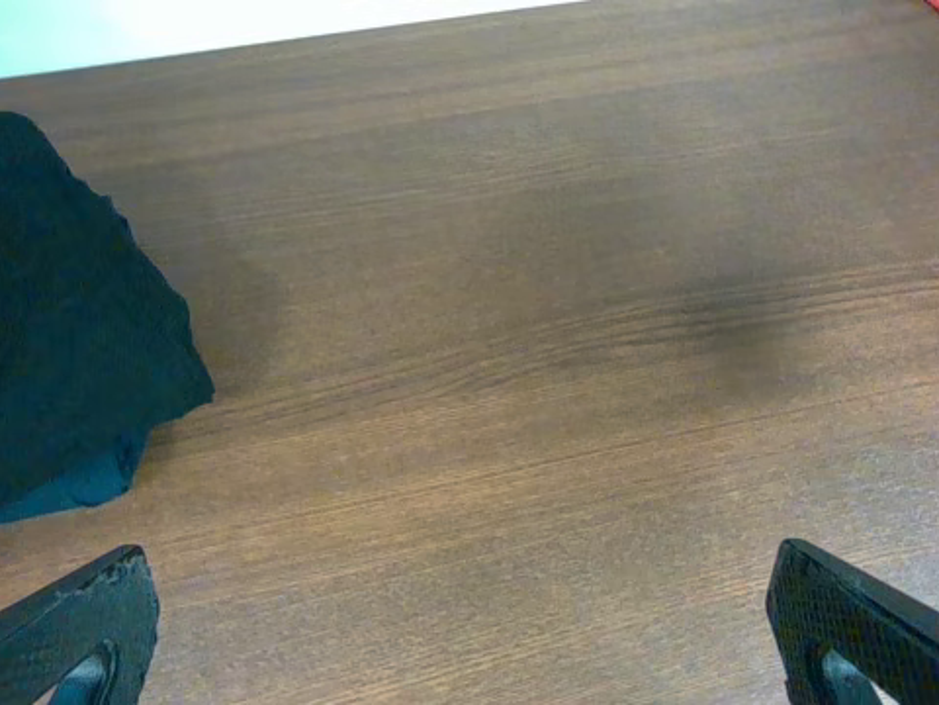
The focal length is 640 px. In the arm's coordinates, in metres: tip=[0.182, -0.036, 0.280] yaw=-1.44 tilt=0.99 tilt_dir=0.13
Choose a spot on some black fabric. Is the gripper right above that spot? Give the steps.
Black fabric: at (20, 355)
Where the gripper would land: (457, 685)
Gap right in the picture ≈ -0.250 m
Gap up in the picture ≈ 0.157 m
Picture right, in the arm's axes = (cos(yaw), sin(yaw)) = (cos(-1.44), sin(-1.44)) = (0.130, -0.991)
Picture up, in the arm's axes = (-sin(yaw), cos(yaw)) = (0.991, 0.130)
Move = gap right · picture right + gap up · picture up = -0.250 · (0.130, -0.991) + 0.157 · (0.991, 0.130) = (0.123, 0.268) m
Target = tip + move = (0.182, -0.036) + (0.123, 0.268) = (0.305, 0.232) m
Length of the move = √(0.123² + 0.268²) = 0.295 m
Lined up (within 0.02 m)? 0.295 ≥ 0.02, so no
